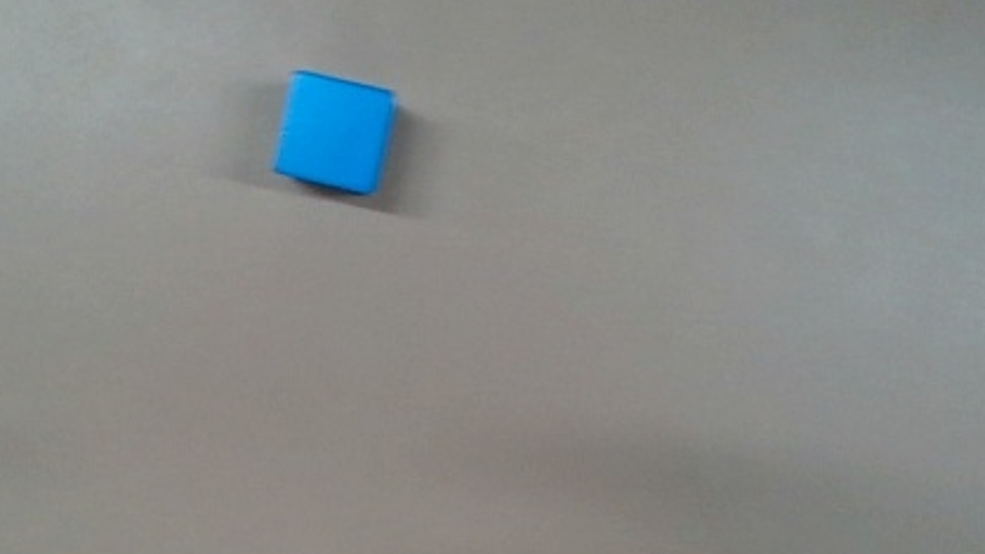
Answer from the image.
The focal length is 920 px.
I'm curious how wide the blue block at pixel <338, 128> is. 5.0 centimetres
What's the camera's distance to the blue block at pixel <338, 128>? 43.3 centimetres
